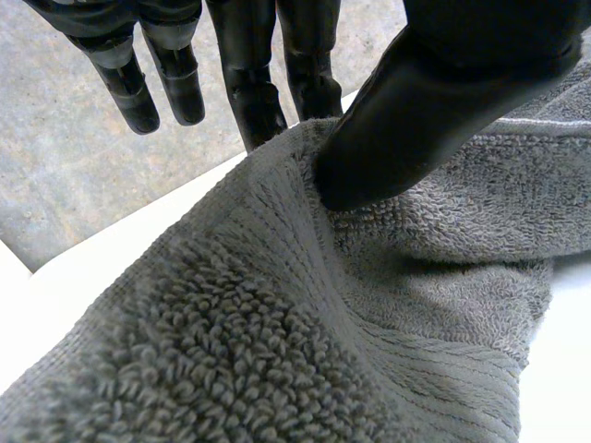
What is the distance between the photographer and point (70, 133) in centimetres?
59.9

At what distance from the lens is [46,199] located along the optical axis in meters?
0.612

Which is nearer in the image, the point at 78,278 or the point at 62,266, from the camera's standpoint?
the point at 78,278

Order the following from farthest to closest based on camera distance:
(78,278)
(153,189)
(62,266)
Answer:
(153,189) > (62,266) > (78,278)

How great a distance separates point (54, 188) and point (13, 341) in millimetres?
305

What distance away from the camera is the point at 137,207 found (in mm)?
671

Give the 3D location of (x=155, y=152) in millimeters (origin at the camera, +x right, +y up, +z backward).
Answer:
(-256, 131, -658)

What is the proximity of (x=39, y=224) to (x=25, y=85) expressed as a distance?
0.226 meters

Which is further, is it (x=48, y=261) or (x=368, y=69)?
(x=368, y=69)

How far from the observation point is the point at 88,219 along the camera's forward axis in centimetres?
64.4

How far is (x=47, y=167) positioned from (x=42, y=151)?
0.086 ft

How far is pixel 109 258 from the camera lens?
50.3 cm

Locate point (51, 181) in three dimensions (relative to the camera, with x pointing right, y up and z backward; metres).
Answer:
(-0.414, 0.073, -0.607)

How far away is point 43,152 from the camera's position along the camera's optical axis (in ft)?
1.943

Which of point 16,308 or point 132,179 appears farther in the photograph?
point 132,179

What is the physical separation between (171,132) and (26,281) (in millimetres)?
343

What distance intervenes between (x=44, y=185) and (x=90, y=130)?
12.1 centimetres

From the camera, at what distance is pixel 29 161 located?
58.8 cm

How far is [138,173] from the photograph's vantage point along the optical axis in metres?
0.657

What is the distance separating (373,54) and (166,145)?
1.545 feet

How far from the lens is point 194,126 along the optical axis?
0.672 m

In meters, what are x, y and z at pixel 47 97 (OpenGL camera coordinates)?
(-0.397, 0.204, -0.574)

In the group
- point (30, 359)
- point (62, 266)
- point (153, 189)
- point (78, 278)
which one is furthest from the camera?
point (153, 189)
